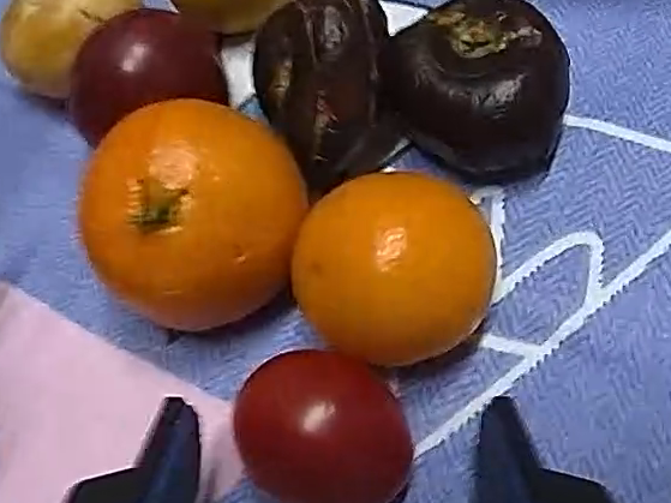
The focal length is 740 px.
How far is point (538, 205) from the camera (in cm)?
15.4
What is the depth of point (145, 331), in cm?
15.6
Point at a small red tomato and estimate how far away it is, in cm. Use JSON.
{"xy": [323, 433], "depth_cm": 11.5}
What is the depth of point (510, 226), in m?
0.152
